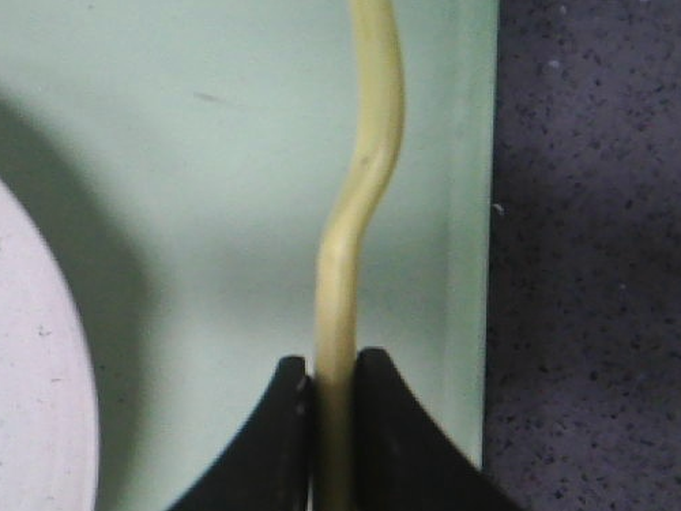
Input: What's the range from the camera to the point at (89, 11), in inches?
Output: 7.8 in
Input: What's the range from the camera to the point at (120, 224), in inches?
Output: 7.8 in
Input: What's the range from the camera to the point at (25, 87), in inches?
Output: 7.7 in
Input: What's the range from the camera to the point at (624, 112), in inches?
Output: 8.0 in
Input: What's the range from the camera to the point at (209, 368), in inches?
Output: 7.8 in
Input: What's the range from the camera to the point at (19, 310), in inches?
Output: 7.6 in
Input: How far do you reckon the point at (669, 191) is from the point at (25, 87), in inches?
Output: 7.6 in
Input: In this picture, how far from the camera is the point at (669, 191), in inches?
Output: 8.0 in
